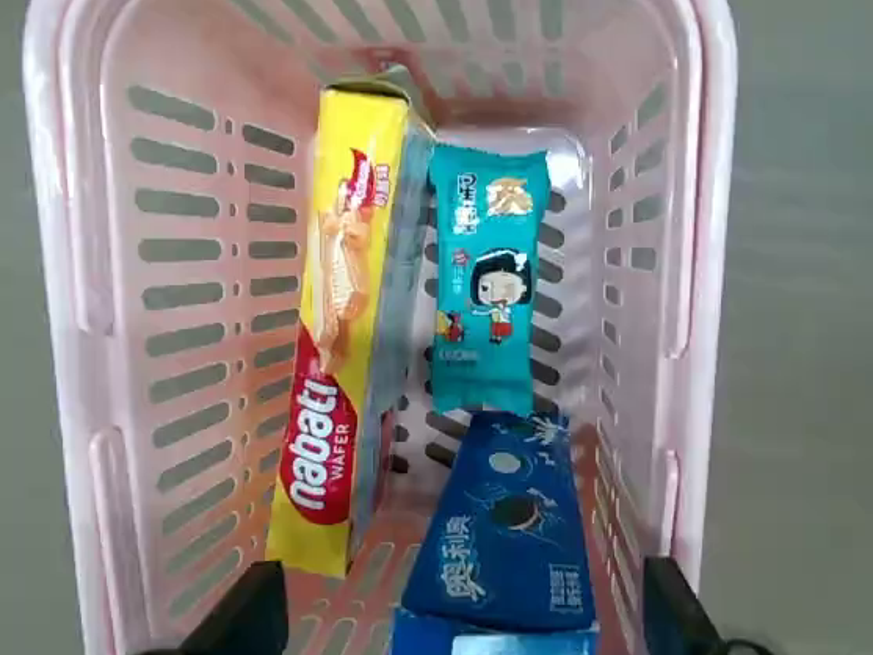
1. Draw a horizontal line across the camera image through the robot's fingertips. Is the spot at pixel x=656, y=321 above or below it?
above
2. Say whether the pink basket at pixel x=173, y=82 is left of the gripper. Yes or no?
yes
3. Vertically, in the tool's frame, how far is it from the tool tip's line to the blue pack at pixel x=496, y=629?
down: 1.9 cm
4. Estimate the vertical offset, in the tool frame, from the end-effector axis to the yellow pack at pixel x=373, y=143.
up: 12.2 cm
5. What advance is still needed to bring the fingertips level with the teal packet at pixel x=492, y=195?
roughly 13.9 cm
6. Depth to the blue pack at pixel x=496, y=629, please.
roughly 15.8 cm
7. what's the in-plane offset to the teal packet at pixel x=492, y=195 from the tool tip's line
right: 0.3 cm, up: 11.1 cm
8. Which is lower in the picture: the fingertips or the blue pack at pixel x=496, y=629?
the blue pack at pixel x=496, y=629
